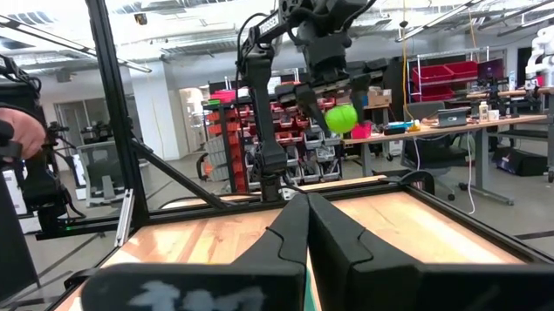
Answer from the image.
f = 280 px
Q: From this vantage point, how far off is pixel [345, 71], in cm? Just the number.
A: 45.2
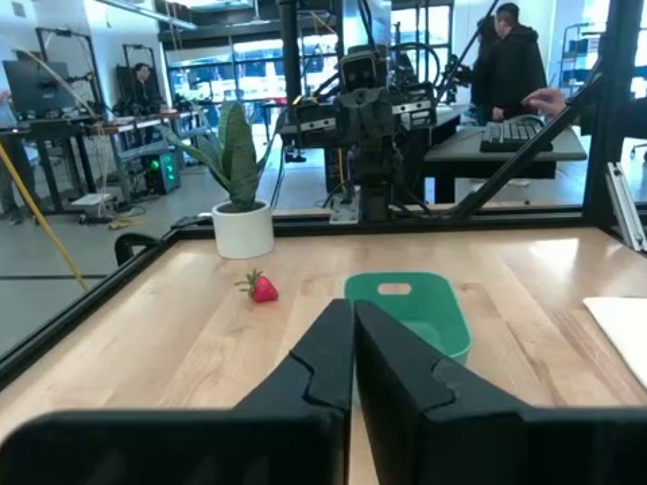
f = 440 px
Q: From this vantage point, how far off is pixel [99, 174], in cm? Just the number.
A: 445.7
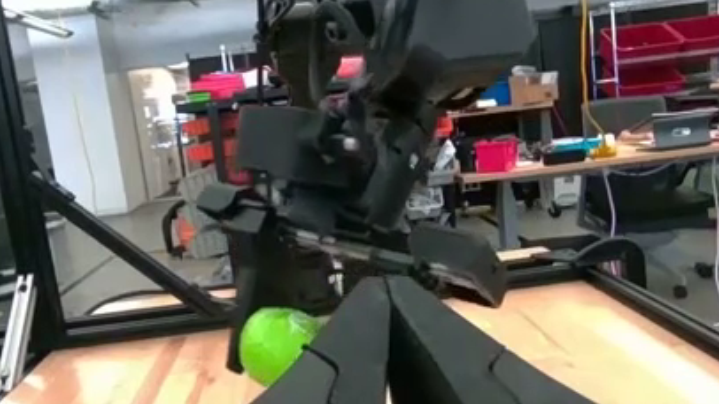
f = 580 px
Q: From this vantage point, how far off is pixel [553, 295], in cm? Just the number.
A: 75.0
